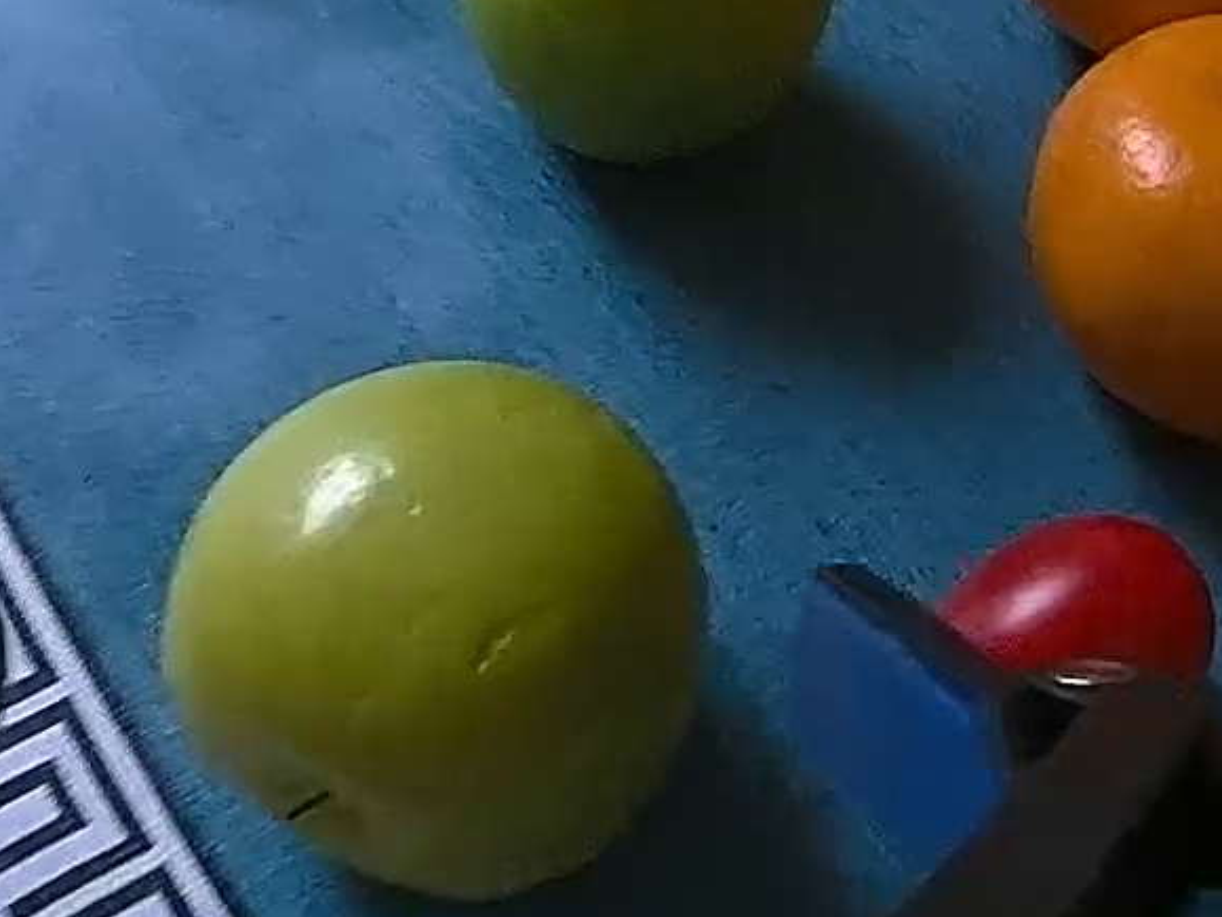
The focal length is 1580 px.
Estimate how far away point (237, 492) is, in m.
0.138
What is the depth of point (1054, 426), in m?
0.196
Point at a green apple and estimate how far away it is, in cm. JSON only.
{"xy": [435, 601], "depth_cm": 12.7}
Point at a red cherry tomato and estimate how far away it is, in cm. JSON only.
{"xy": [1067, 591], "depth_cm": 15.7}
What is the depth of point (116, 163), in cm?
23.1
